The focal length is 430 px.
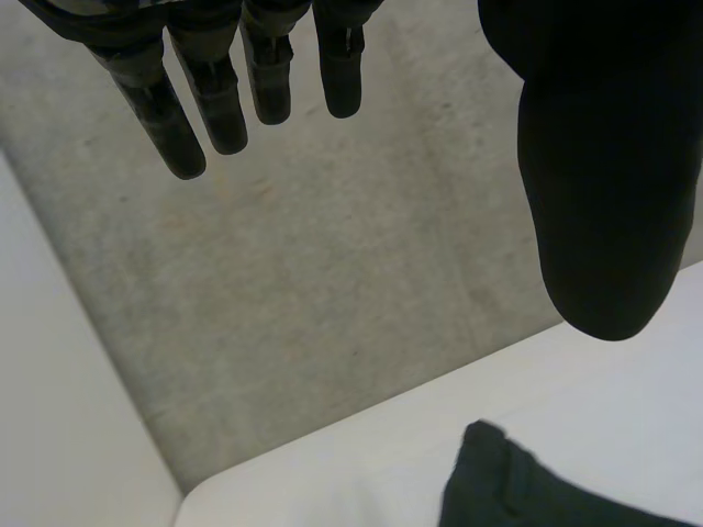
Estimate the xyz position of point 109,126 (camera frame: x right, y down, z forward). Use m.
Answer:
(-0.358, -0.207, 0.630)

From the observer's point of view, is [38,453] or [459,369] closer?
[38,453]

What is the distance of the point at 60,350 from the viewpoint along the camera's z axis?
57.6 cm

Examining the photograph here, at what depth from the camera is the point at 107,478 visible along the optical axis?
55.3 centimetres

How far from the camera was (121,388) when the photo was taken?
0.67 metres

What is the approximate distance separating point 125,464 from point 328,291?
384 mm

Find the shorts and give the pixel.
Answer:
[517,501]

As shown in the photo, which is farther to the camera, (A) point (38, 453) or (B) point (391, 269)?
(B) point (391, 269)

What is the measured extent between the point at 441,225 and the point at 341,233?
16.7cm

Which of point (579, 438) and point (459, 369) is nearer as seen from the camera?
point (579, 438)

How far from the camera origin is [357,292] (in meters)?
0.72

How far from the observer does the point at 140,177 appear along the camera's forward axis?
2.118 ft

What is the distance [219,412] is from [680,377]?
65.9cm

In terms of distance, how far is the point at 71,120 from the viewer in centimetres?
62.2

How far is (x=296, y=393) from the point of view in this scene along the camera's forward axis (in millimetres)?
726

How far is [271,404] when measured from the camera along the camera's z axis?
72.4 centimetres

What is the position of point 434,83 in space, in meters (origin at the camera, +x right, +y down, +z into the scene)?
(0.130, -0.291, 0.682)

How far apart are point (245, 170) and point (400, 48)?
30.6 cm
